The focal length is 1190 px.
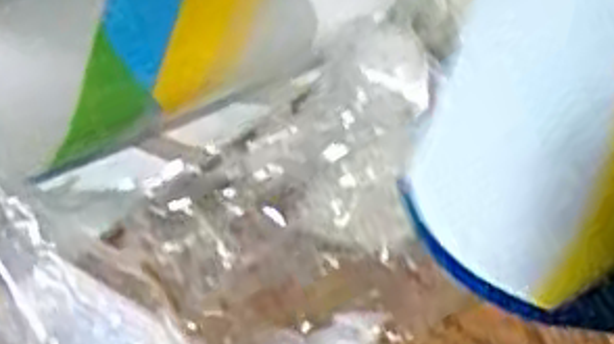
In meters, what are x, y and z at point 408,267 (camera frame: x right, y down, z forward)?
(0.062, 0.059, 0.734)

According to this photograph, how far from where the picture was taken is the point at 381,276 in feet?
2.416

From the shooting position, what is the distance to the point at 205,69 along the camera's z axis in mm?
859

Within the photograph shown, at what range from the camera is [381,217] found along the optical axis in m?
0.754

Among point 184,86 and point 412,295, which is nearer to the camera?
point 412,295

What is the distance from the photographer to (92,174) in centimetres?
80.6

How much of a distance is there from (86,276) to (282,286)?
0.410 feet

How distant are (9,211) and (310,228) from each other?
0.218m

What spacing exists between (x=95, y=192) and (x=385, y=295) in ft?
0.688

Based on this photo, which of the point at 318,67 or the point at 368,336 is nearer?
the point at 368,336

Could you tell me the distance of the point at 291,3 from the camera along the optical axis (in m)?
0.903

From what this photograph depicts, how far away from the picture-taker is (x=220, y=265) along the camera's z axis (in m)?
0.647

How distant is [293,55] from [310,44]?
0.052ft

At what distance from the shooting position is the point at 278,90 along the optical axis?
0.888m

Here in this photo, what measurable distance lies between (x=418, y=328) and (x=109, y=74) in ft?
0.876

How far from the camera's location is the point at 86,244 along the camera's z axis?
756 millimetres

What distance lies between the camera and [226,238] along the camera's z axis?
654mm

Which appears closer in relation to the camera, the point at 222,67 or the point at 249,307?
the point at 249,307

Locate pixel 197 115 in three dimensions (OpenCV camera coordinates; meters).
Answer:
(-0.078, -0.040, 0.846)

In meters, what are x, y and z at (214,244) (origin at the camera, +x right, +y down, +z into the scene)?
(-0.050, 0.040, 0.644)

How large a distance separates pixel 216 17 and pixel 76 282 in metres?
0.263
